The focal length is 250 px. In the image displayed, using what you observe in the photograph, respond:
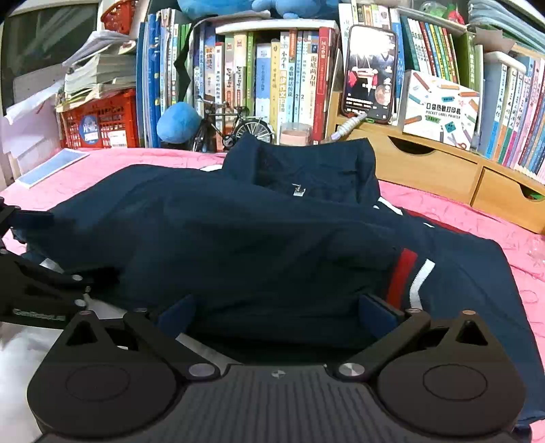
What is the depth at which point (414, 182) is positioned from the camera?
1.102 ft

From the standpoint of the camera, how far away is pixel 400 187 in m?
0.335

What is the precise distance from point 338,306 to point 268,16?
426 millimetres

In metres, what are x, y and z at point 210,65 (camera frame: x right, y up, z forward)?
(-0.117, 0.291, 0.362)

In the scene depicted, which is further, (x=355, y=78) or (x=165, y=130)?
(x=165, y=130)

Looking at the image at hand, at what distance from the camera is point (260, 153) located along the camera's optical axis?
0.305 meters

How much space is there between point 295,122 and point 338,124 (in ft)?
0.257

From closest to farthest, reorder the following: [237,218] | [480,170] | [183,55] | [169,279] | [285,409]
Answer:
[285,409]
[169,279]
[237,218]
[480,170]
[183,55]

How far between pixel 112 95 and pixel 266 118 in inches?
11.96

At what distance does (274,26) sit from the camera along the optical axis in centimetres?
29.5

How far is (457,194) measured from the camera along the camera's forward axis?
31.8 cm

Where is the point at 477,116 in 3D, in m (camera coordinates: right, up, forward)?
(0.310, 0.184, 0.275)

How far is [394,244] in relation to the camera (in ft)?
0.626

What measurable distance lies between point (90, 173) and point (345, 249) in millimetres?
440

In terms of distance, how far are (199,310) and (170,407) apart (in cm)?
10.0

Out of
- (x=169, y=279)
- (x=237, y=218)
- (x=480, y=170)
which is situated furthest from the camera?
(x=480, y=170)

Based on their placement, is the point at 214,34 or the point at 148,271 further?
the point at 214,34

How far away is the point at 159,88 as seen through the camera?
1.229 ft

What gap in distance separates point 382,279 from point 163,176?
10.54 inches

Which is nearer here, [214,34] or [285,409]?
[285,409]

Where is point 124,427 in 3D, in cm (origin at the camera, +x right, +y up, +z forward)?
(-3.0, -3.7, 3.2)

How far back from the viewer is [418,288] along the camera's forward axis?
0.532ft

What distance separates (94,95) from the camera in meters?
0.305
